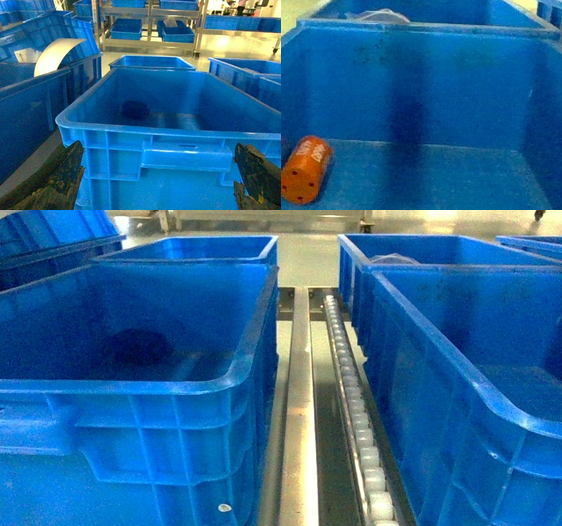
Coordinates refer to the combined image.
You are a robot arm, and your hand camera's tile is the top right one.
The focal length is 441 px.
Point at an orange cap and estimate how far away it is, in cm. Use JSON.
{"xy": [303, 171], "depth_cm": 44.6}
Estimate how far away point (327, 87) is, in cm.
58.0
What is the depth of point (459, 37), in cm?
55.2
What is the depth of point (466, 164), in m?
0.564
